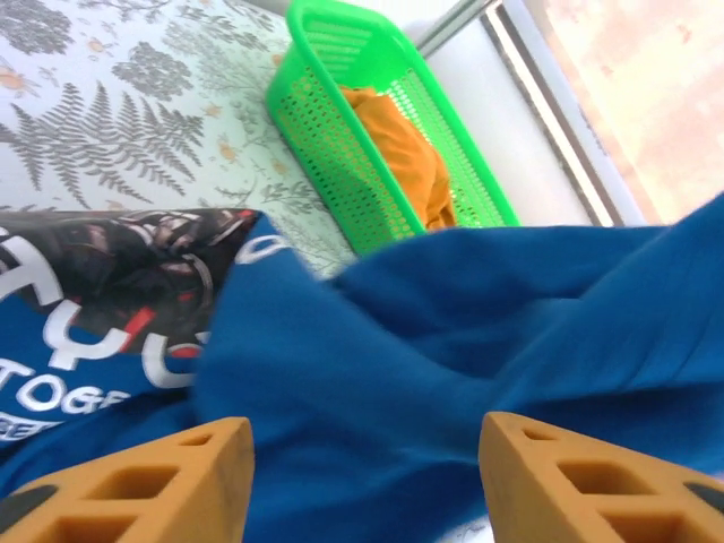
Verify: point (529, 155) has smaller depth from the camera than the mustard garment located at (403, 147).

No

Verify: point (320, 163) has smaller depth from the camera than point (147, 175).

No

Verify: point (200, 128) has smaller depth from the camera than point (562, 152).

Yes

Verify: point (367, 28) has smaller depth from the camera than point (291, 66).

No

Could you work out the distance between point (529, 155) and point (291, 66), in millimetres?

524 millimetres

